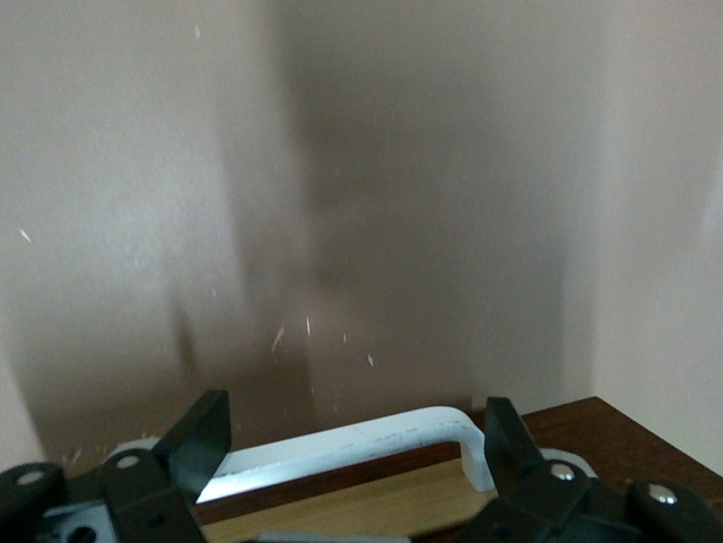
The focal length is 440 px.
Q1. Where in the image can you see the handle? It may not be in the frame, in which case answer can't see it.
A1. (x=349, y=445)

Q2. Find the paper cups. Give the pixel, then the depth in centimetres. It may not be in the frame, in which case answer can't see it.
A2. can't see it

